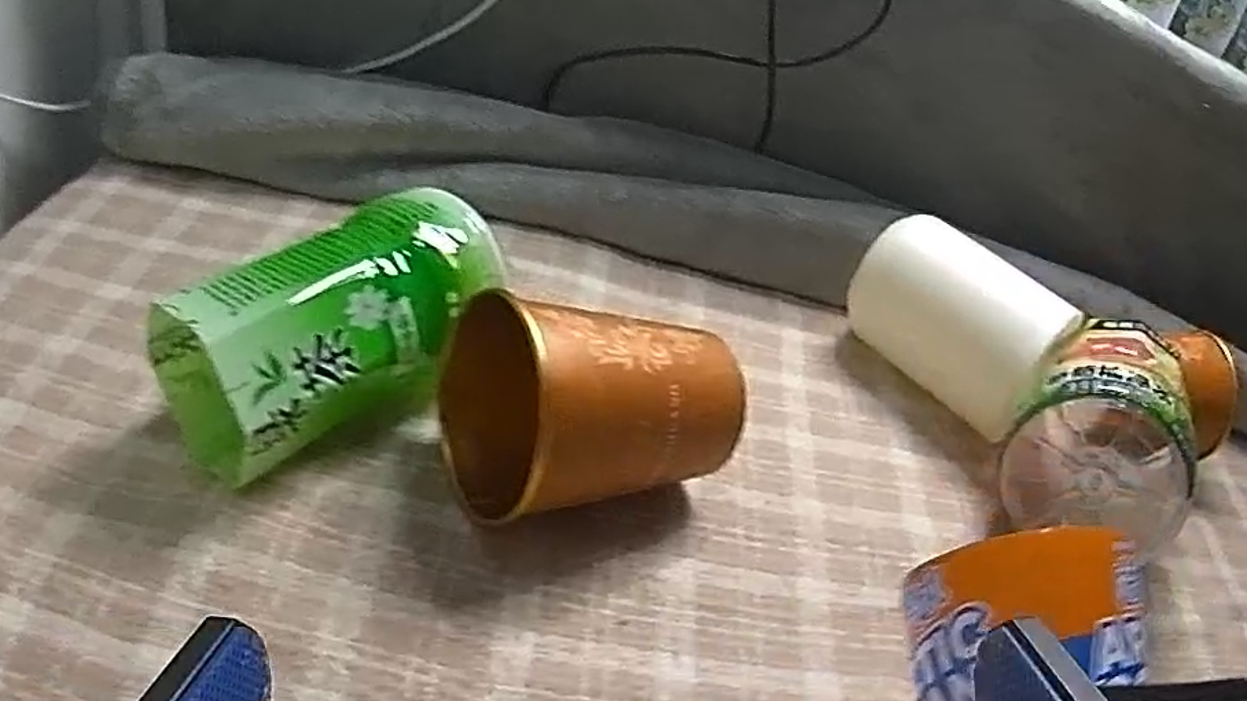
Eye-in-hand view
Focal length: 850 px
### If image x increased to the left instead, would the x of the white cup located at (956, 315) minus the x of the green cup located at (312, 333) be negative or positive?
negative

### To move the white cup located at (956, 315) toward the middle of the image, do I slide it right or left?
left

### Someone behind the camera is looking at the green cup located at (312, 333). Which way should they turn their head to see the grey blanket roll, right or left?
right

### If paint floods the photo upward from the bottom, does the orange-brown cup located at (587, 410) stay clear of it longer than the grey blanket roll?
no

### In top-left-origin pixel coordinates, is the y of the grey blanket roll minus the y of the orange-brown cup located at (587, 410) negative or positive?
negative

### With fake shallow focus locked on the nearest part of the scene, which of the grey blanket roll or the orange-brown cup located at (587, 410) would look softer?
the grey blanket roll

